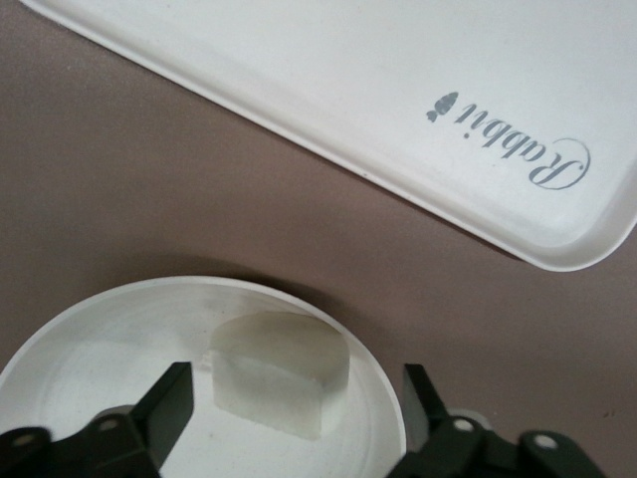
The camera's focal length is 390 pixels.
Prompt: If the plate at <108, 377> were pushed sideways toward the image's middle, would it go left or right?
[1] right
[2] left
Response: [1]

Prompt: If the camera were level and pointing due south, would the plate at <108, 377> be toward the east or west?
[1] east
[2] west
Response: [1]

